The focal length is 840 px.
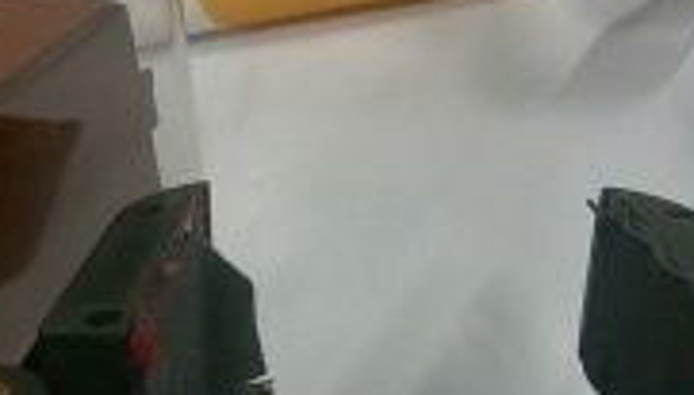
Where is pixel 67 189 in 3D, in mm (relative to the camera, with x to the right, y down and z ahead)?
(-34, -1, 101)

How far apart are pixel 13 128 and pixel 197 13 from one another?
0.100 m

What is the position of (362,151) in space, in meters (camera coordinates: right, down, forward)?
(0.003, -0.009, 0.171)

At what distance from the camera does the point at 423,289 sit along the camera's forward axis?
0.487 feet

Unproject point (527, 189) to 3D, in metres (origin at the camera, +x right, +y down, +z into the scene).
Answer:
(0.036, -0.001, 0.166)

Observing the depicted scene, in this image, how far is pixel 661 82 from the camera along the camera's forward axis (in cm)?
19.0

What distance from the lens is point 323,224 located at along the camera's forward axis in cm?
15.8

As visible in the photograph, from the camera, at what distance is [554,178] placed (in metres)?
0.168

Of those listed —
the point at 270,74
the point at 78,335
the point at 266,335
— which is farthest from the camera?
the point at 270,74

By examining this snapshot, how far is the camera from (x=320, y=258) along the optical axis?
0.153 meters

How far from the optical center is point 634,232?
0.090 meters

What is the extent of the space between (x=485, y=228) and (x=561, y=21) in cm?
7.1

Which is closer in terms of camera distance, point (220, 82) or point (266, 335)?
point (266, 335)

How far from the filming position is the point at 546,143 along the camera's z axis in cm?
17.5

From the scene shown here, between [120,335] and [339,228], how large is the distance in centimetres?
9.3

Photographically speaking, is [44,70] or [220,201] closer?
[44,70]

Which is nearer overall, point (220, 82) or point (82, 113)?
point (82, 113)

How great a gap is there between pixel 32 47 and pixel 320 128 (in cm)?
8.7

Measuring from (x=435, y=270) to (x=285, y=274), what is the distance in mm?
27

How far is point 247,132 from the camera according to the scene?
0.174m

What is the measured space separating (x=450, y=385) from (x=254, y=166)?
60 mm

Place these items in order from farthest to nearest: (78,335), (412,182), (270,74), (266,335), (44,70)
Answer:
(270,74), (412,182), (266,335), (44,70), (78,335)

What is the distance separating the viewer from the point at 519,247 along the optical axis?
0.156 m
